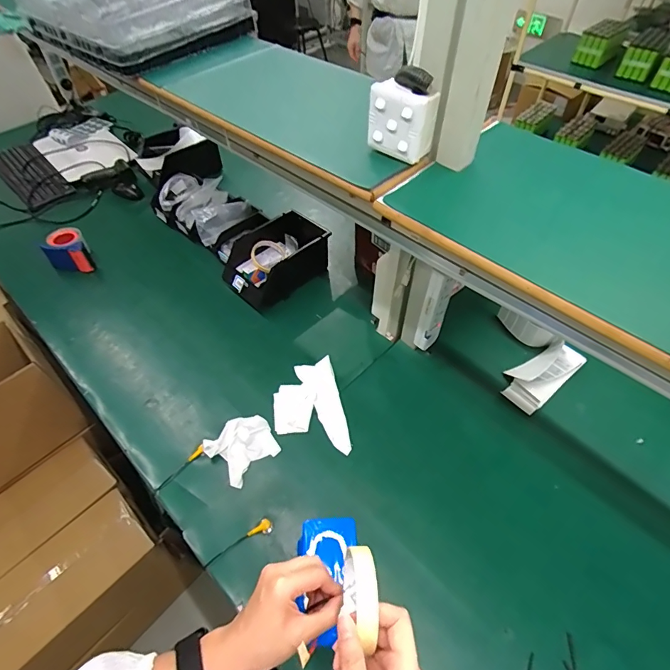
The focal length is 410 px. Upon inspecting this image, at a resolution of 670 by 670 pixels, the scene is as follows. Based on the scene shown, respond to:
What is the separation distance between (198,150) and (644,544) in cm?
155.3

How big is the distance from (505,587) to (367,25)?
2.62 metres

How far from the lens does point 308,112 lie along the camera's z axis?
1230mm

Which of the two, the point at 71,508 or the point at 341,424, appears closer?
the point at 341,424

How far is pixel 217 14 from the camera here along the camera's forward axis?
93.8 cm

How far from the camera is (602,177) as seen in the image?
0.55m

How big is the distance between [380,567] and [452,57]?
0.76 meters

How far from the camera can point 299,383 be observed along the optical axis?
89.0 centimetres

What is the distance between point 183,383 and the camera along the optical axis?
3.014ft

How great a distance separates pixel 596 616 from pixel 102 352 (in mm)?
1092

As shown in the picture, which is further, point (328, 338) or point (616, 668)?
point (328, 338)

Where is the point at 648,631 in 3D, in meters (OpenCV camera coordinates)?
(0.471, 0.446, 0.614)

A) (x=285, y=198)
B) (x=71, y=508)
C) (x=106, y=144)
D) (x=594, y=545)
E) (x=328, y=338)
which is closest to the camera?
(x=594, y=545)

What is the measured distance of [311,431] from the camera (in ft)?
2.67

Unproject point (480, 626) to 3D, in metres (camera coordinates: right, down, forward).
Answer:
(0.225, 0.452, 0.634)

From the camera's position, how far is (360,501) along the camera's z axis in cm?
74.6

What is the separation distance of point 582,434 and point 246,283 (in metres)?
0.84

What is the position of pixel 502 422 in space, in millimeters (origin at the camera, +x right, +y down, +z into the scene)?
(342, 179, 835)

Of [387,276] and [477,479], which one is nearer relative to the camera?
[477,479]

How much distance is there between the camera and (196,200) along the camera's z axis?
122.5cm

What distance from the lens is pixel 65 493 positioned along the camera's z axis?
44.08 inches

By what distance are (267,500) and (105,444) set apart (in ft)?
2.57

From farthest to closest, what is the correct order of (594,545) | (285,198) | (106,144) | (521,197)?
(106,144), (285,198), (594,545), (521,197)
